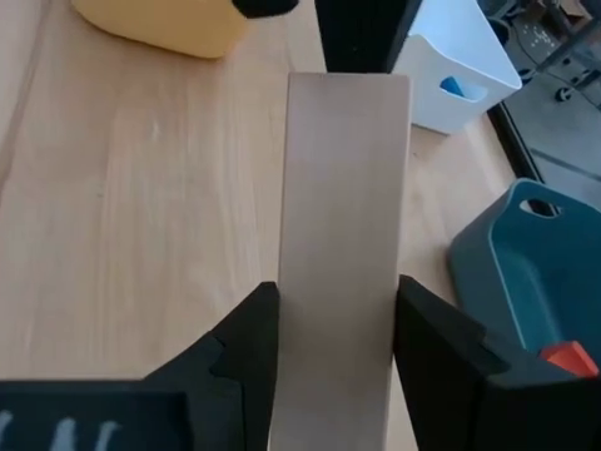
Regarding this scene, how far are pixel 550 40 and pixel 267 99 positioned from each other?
4041 millimetres

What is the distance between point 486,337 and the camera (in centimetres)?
7.2

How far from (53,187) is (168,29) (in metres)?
0.14

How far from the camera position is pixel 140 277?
0.21 metres

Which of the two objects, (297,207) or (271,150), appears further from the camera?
(271,150)

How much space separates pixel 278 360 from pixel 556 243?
36.6 cm

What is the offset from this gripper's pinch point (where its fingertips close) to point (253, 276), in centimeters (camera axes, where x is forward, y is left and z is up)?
(13.3, 3.5, -1.1)

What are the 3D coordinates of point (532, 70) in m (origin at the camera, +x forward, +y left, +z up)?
(3.283, -1.853, 1.236)

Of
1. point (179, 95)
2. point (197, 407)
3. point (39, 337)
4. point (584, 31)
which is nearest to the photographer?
point (197, 407)

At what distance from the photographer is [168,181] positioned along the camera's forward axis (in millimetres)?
245

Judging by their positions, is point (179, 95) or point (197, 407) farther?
point (179, 95)

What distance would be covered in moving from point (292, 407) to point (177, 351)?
11.9 centimetres

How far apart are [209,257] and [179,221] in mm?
28

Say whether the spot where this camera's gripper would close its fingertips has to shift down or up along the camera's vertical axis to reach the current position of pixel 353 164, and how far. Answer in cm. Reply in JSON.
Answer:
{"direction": "up", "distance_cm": 3.3}

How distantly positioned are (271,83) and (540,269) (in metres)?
0.30

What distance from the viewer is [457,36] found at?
472 millimetres

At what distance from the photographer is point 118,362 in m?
0.18

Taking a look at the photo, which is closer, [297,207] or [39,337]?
[297,207]

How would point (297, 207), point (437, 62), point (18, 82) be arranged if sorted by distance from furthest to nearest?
point (437, 62), point (18, 82), point (297, 207)

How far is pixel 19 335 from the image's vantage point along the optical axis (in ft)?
0.56

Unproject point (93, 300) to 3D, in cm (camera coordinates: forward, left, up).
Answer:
(19.1, 10.0, -3.6)

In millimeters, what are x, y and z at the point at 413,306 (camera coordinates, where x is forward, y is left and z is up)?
(87, -24, -17)

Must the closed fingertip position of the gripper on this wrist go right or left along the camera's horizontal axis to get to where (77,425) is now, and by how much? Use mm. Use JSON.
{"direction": "left", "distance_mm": 27}

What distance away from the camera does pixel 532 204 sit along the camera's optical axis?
0.35 meters

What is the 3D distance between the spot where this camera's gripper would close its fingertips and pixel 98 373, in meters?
0.13

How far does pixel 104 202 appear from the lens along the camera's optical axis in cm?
21.8

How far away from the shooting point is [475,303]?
0.30 m
